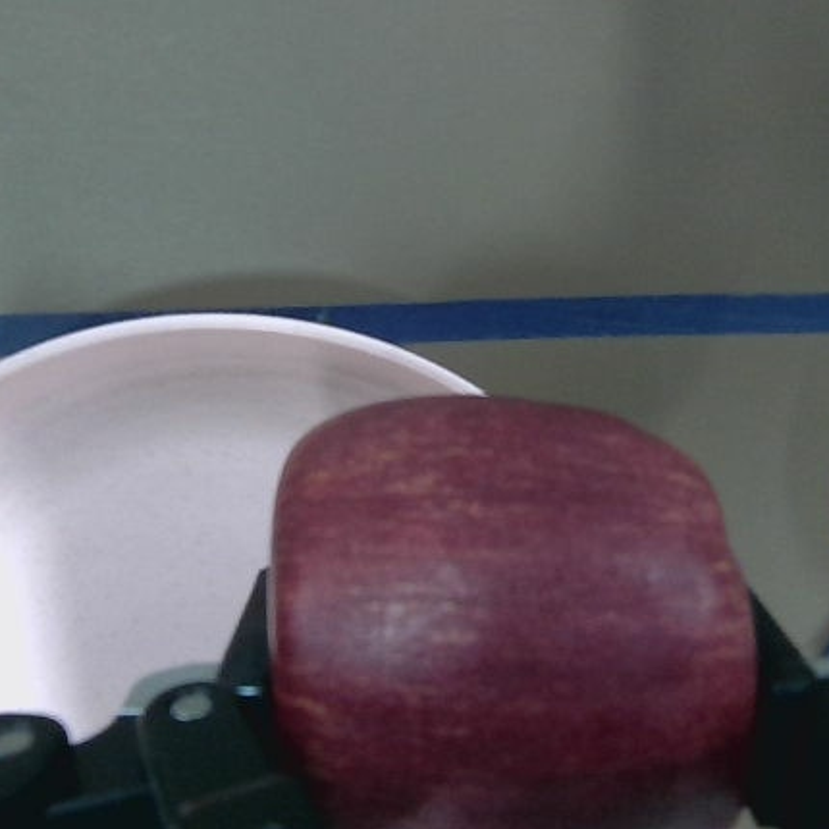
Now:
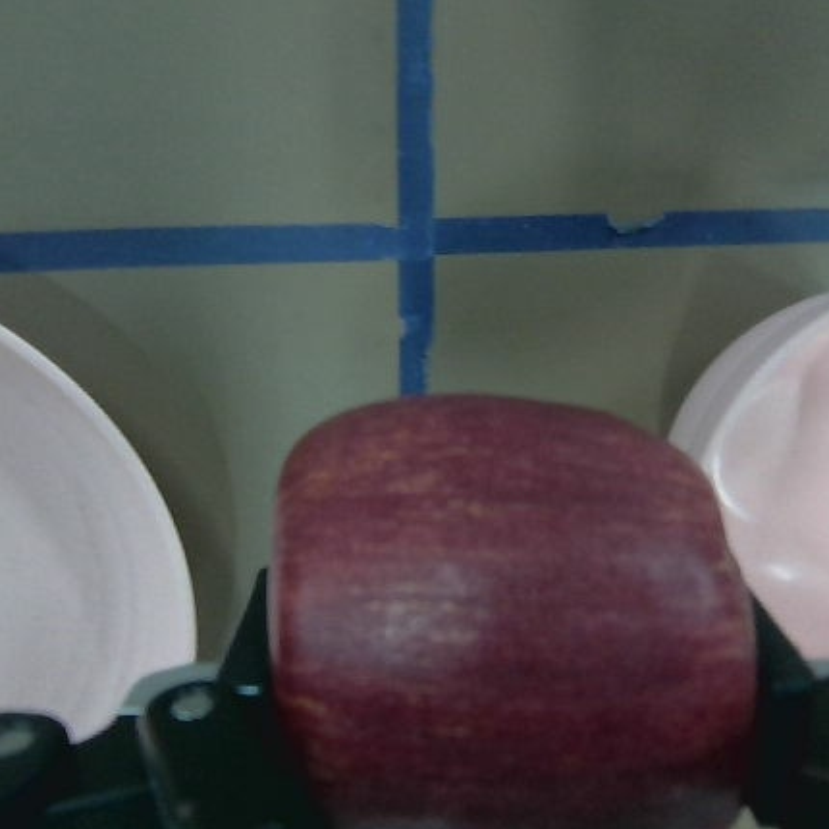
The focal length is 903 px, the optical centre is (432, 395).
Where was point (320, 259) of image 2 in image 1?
[786, 330]
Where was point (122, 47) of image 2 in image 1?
[613, 106]
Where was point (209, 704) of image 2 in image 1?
on the gripper
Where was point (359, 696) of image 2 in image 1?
moved
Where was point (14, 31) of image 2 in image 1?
[506, 91]
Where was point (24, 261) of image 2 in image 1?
[486, 329]
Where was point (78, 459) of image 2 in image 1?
hidden
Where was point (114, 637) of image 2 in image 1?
hidden
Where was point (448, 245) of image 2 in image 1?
out of view
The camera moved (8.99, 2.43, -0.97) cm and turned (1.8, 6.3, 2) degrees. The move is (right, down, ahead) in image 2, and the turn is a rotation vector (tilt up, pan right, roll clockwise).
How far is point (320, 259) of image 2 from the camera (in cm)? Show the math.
In image 1: (786, 330)
Lens distortion: small
Corrected for the turn = (786, 330) rotated by (-1.8, -6.3, -2) degrees = (673, 350)
Shift in x = 673 - 320 = 353 px
Pixels from centre = 673 - 432 = 241 px
Depth = (focal length * move right - pixels from centre * move ahead) / shift = (903 * 8.99 - 241 * (-0.97)) / 353 = (8117.97 - (-233.77)) / 353 = 8351.74 / 353 = 23.7 cm
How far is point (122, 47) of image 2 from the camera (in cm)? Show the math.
In image 1: (613, 106)
Lens distortion: small
Corrected for the turn = (613, 106) rotated by (-1.8, -6.3, -2) degrees = (501, 137)
Shift in x = 501 - 122 = 379 px
Pixels from centre = 501 - 432 = 69 px
Depth = (focal length * move right - pixels from centre * move ahead) / shift = (903 * 8.99 - 69 * (-0.97)) / 379 = (8117.97 - (-66.93)) / 379 = 8184.9 / 379 = 21.6 cm
